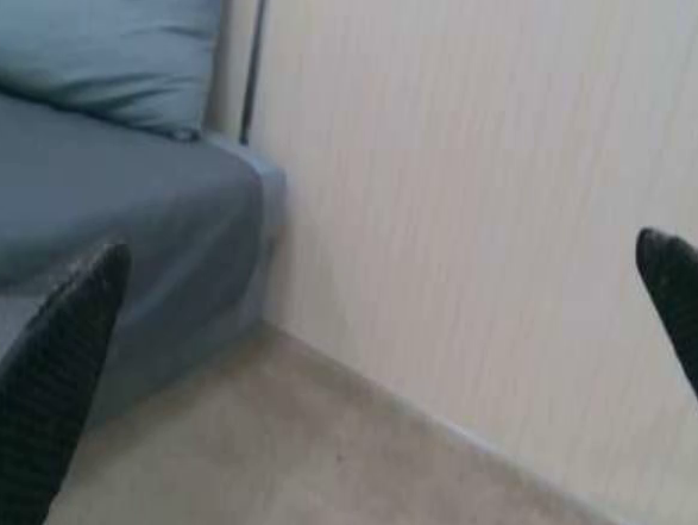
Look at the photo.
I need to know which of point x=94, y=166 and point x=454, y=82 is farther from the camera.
Out of point x=94, y=166 and point x=454, y=82, the one further from the camera is point x=454, y=82.
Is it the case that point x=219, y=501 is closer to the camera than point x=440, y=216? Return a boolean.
True
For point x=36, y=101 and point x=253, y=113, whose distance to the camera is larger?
As for point x=36, y=101 and point x=253, y=113, the farther away is point x=253, y=113.
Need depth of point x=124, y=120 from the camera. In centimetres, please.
Point x=124, y=120 sits 106.6 cm from the camera.
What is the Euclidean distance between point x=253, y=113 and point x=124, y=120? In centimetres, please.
The 3D distance between point x=253, y=113 and point x=124, y=120 comes to 27.3 cm.
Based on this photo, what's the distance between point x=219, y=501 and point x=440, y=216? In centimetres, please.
The real-world distance between point x=219, y=501 and point x=440, y=216 is approximately 54.0 cm.
